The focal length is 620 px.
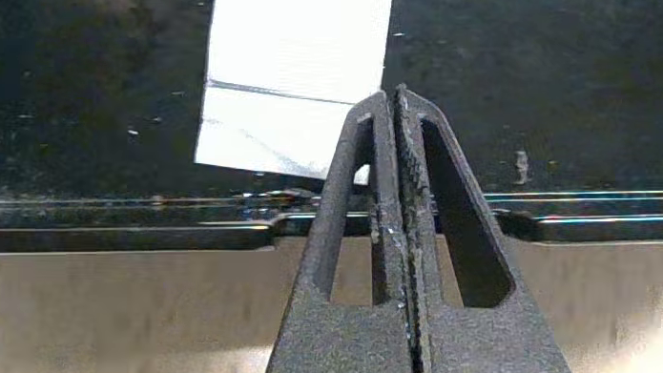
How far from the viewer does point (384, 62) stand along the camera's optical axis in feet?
0.48

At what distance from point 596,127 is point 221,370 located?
0.11 m

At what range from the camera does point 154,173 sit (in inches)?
5.79

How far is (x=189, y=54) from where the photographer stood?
147mm

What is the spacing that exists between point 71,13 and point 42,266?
62 mm

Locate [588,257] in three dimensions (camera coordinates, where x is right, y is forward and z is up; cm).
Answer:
(6.2, 15.0, -1.7)

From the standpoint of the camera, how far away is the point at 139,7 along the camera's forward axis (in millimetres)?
147

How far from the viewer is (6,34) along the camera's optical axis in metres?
0.15

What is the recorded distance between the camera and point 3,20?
0.15m

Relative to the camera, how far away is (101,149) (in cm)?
14.7

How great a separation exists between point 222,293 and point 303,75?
0.06 metres

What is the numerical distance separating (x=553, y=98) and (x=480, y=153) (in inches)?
0.89

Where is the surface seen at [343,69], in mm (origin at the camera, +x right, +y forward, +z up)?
(3, 148, 29)

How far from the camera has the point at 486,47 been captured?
0.487ft

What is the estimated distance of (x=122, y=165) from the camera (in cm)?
14.7

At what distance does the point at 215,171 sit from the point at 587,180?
0.09 metres

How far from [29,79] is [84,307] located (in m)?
0.06

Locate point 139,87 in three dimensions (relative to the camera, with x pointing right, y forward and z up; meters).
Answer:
(-0.045, 0.146, 0.024)
